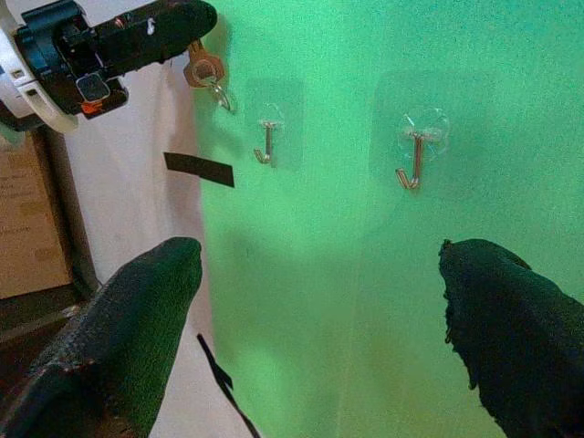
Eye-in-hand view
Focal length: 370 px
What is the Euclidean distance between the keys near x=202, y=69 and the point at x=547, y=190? 222 mm.
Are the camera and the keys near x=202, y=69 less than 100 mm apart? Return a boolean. False
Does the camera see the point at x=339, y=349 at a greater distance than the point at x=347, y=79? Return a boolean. True
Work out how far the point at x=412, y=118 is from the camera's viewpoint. 166 mm.
